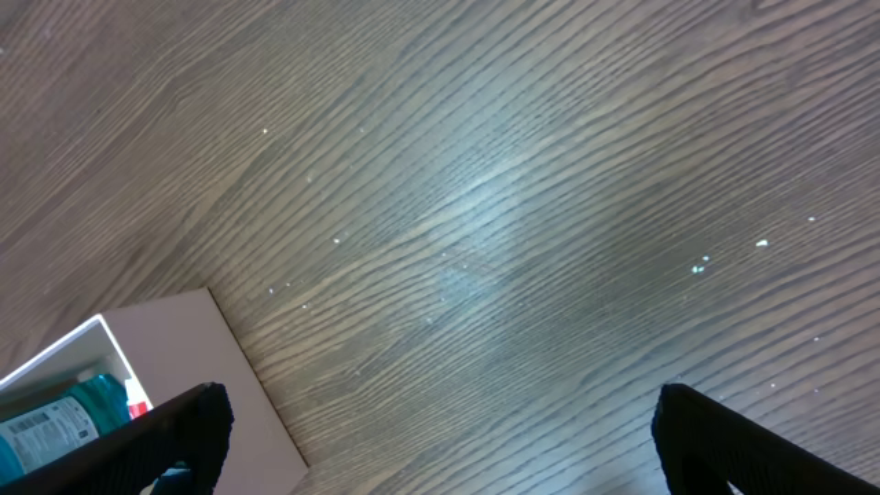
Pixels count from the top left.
Prompt: sideways offset the box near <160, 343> vs gripper
Report lengths in meters. Count right as positive.
Response: -0.203

Prompt: How much lateral travel brings the tool tip in line with the bottle near <87, 413>, in meters? Count right as positive.
Response: -0.306

Prompt: Gripper vs the bottle near <87, 413> in the camera picture: move up or move down to point straight at it?
Response: down

Prompt: How far forward of the tool tip is the box, along the tool axis, in meters?
Response: 0.191

Prompt: With 0.42 m more along my pointing direction, would I still be short of the bottle near <87, 413>? Reply YES or NO.
Response: NO

